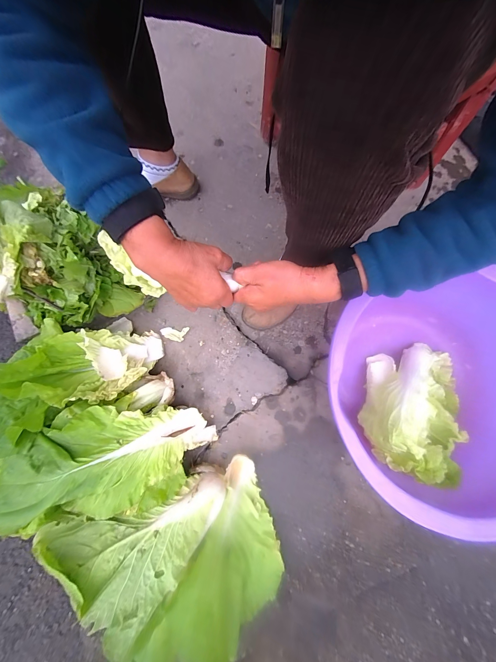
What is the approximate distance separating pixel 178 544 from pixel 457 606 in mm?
740

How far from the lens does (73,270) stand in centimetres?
46.2

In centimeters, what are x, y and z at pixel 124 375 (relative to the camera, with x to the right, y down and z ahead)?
(-23.0, 8.3, 49.1)

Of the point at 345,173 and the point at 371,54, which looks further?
the point at 345,173

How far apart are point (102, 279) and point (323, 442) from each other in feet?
1.801

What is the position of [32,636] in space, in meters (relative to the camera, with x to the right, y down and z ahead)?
(-0.536, 0.759, 0.653)

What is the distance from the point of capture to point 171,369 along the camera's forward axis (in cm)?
55.6

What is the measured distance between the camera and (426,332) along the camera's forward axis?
1.977ft

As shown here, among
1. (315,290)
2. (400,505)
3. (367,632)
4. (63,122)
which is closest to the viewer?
(63,122)

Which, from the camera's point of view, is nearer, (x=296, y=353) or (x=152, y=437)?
(x=152, y=437)

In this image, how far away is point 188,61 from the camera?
755mm

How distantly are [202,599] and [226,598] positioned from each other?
4.0cm

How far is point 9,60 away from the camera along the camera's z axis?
199mm

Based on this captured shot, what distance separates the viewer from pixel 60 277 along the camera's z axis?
48.3 centimetres

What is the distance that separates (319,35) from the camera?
15.3 centimetres

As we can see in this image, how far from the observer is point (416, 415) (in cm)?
44.3

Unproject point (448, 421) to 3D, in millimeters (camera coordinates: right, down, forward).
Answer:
(358, 161, 469)

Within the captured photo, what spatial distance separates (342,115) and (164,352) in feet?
1.627

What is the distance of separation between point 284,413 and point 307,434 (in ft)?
0.204

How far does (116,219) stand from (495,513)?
2.124ft

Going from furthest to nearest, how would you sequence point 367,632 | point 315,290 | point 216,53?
point 216,53
point 367,632
point 315,290

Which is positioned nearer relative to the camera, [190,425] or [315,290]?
[315,290]

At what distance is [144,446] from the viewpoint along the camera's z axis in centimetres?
42.6
